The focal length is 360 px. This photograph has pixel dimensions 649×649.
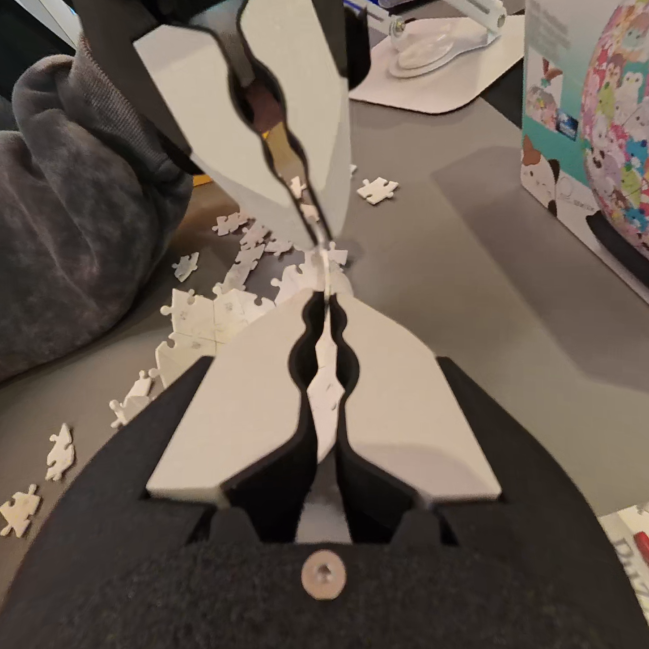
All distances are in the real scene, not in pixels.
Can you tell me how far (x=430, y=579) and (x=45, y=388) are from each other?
40.7 centimetres

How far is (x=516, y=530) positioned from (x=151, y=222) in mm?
336

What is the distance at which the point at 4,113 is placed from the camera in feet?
10.852

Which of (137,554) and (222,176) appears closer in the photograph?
(137,554)

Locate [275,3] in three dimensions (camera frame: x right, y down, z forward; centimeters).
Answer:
(-1.7, -11.1, 12.6)

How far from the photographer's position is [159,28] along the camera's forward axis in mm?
127

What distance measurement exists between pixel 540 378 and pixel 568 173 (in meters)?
0.117

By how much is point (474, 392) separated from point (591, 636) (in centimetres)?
4.6

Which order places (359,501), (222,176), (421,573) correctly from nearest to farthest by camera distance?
(421,573), (359,501), (222,176)

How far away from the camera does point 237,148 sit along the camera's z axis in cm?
13.2

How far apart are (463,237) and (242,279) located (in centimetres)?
18.4

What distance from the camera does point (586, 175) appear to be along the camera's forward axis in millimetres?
188

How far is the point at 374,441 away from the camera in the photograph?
72mm

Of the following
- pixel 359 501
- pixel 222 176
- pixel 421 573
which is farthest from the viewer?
pixel 222 176

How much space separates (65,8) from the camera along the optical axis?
380.8cm

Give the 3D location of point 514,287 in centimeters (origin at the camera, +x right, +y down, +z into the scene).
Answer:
(11.6, -2.2, 21.7)

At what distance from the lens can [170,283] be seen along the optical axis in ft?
1.201

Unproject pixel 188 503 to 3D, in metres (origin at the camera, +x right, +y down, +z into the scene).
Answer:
(-0.023, 0.031, 0.062)

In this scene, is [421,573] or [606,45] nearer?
[421,573]

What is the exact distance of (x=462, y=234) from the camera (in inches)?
10.08

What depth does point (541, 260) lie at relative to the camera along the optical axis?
0.721 ft

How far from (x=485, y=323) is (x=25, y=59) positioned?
1470mm
